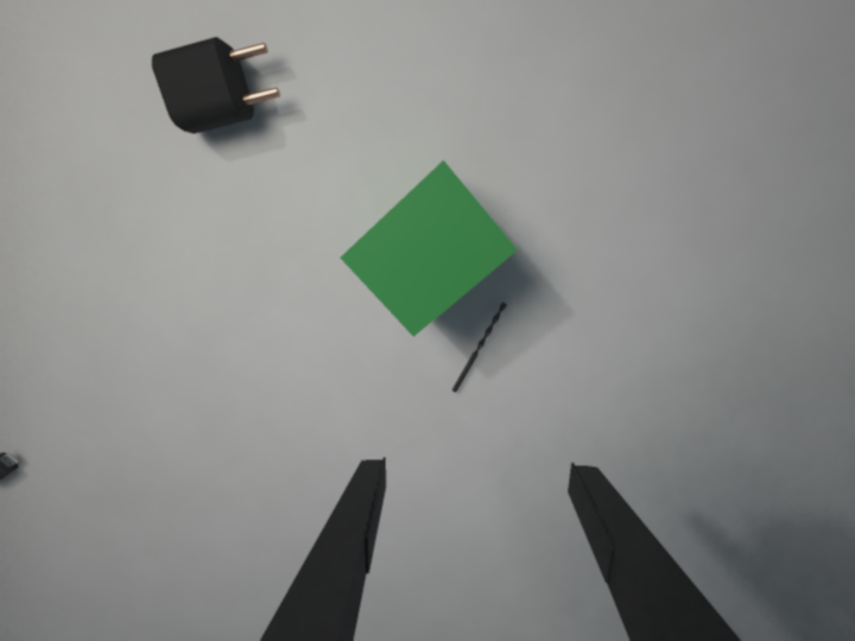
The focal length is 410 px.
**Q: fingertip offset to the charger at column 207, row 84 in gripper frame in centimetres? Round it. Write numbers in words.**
Left by twelve centimetres, up by twelve centimetres and forward by eleven centimetres

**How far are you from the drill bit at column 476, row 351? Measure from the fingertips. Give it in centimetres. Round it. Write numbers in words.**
Thirteen centimetres

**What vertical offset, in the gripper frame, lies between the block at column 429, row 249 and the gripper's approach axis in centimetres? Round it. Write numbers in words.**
Up by five centimetres

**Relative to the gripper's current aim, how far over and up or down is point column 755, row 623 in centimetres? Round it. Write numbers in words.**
Right by twenty-one centimetres and down by twenty-one centimetres

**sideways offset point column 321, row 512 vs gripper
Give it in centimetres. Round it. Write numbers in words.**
Left by nine centimetres

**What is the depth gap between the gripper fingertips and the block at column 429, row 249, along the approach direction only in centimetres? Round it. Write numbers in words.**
Eight centimetres

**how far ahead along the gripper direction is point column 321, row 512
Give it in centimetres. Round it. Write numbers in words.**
Thirteen centimetres

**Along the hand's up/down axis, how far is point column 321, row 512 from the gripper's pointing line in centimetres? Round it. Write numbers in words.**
Down by thirteen centimetres

